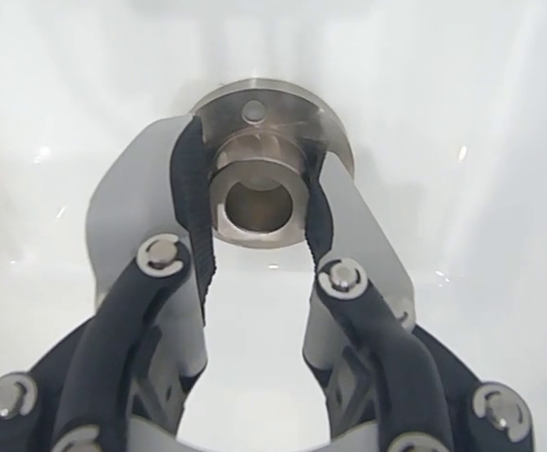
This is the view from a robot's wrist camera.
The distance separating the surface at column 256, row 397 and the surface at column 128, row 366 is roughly 0.154 m.
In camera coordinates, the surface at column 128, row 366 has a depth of 0.076 m.
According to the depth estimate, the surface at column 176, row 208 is 0.104 m from the camera.
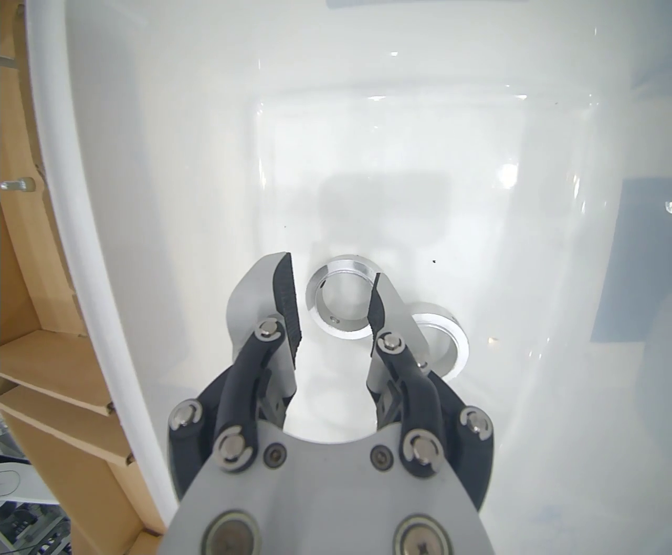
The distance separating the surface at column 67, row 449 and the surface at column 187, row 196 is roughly 0.359 m.
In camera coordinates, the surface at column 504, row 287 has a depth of 0.137 m.
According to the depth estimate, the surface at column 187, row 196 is 0.166 m from the camera.
